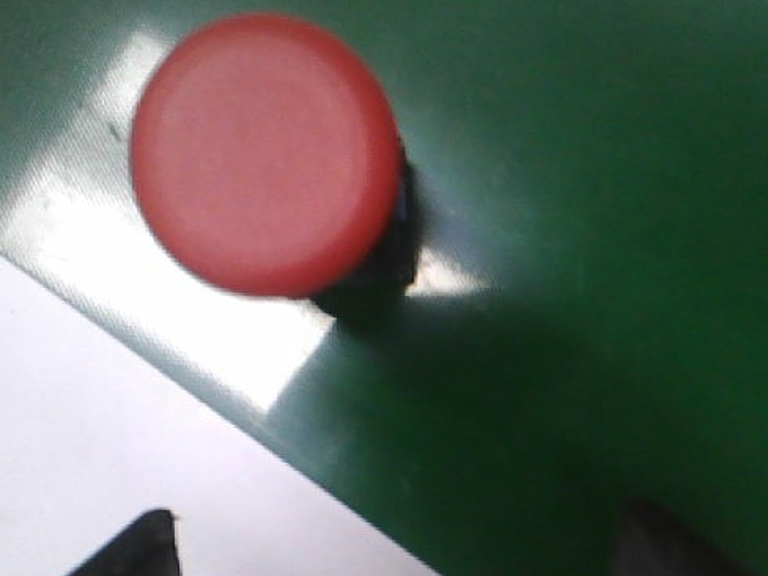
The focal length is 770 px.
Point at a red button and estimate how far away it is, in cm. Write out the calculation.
Pixel: (266, 150)
Edges: (166, 58), (364, 256)
Size in the image = √((364 - 166)² + (256 - 58)²) = 280 px
Physical size ≈ 3.1 cm
Distance = focal length · physical size / size in the image = 770 · 3.1 / 280 = 8.5 cm
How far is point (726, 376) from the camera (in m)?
0.179
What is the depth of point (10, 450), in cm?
26.1
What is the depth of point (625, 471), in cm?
18.1
